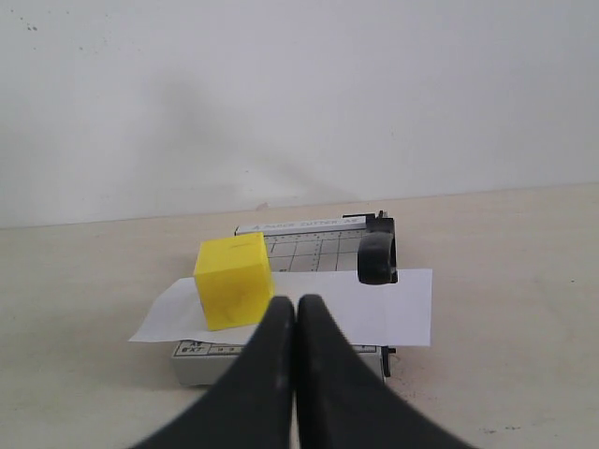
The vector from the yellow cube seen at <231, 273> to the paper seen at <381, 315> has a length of 13.2cm.
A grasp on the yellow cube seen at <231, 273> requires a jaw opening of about 6.4cm.
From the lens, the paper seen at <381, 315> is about 39.1cm away.
